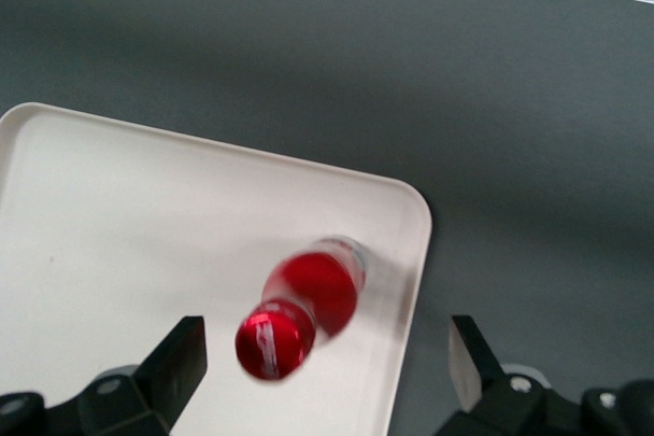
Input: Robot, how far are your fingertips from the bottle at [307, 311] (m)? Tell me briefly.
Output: Estimated at 0.020 m.
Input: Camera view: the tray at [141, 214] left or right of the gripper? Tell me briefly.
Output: Left, as far as I can tell.
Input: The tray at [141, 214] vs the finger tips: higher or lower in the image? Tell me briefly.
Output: In the image, the tray at [141, 214] appears higher than the finger tips.
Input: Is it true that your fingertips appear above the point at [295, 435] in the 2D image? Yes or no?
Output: Yes.
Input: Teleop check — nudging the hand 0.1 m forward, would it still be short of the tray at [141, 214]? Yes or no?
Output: yes
